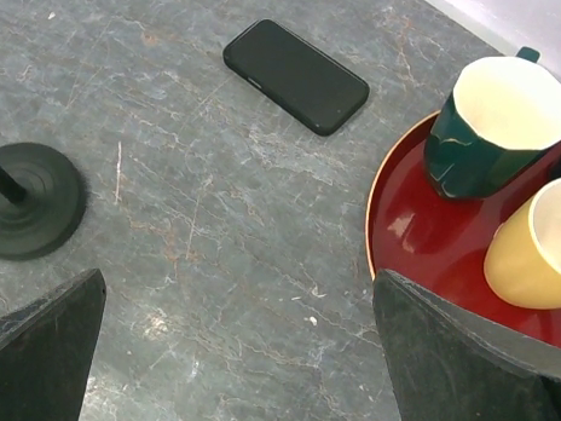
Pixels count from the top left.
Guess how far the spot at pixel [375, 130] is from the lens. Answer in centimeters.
47.8
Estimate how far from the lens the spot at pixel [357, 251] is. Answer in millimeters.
426
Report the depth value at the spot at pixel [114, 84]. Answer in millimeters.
493
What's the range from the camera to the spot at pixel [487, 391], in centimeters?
8.4
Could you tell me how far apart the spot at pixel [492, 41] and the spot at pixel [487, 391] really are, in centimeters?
53.5
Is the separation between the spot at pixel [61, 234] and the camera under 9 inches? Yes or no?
No
